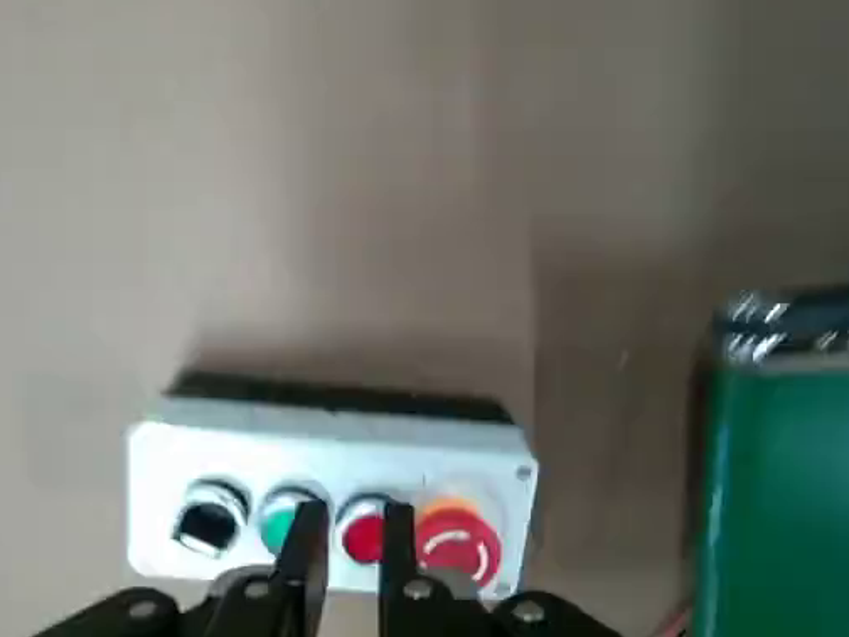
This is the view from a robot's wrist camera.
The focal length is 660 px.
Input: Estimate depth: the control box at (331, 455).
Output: About 0.272m.
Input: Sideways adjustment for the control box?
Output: Left by 0.019m.
